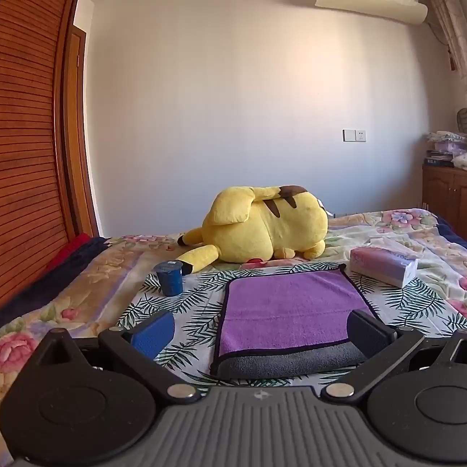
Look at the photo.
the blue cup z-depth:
22 in
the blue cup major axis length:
3 in
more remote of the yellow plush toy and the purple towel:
the yellow plush toy
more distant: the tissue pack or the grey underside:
the tissue pack
